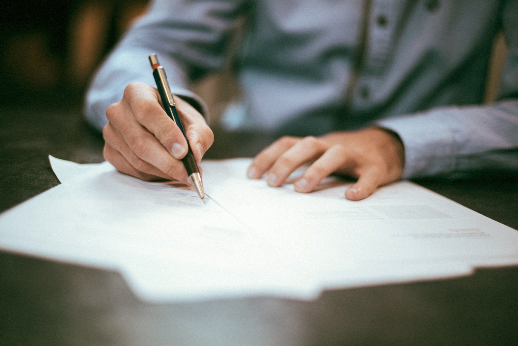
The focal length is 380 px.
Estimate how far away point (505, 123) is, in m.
0.438
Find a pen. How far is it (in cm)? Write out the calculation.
Location: (176, 119)
Edges: (152, 54), (204, 201)
Apparent size = √((204 − 152)² + (201 − 54)²) = 156 px
Real size ≈ 13.3 cm
Depth = focal length × real size / apparent size = 380 × 13.3 / 156 = 32.4 cm
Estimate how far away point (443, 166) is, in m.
0.417
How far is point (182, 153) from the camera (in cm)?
29.2
